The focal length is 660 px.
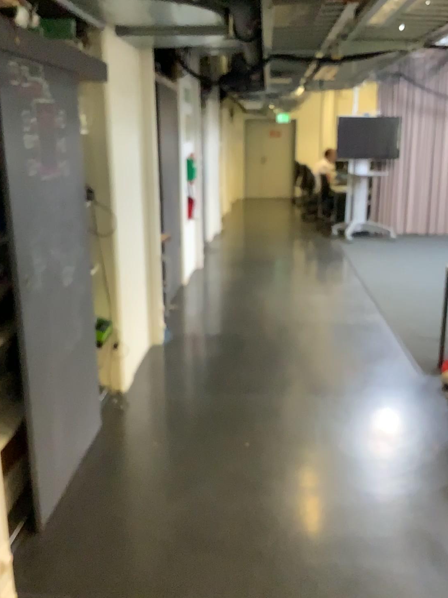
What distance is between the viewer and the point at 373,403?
405 centimetres

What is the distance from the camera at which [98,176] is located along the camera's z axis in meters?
3.93

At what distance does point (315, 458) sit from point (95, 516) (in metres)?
1.16

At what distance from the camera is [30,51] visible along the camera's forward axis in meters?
2.53

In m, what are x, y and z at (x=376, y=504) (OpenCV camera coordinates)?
(0.69, 0.92, 2.93)

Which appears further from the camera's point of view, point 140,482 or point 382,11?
point 140,482

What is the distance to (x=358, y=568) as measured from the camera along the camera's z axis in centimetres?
249

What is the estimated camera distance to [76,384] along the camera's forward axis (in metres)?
3.25

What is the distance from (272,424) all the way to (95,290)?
53.0 inches

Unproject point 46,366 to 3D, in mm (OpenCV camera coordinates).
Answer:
(-772, 294, 2853)

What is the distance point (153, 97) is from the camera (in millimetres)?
4794

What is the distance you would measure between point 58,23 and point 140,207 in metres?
1.46

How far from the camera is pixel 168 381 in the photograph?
446cm

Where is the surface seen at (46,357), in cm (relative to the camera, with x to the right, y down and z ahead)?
(-77, 25, 286)

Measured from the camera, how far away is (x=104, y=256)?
160 inches

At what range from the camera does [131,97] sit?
418 centimetres

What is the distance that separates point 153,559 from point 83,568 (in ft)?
0.89

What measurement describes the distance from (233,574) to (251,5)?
244 cm

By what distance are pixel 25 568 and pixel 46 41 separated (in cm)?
209
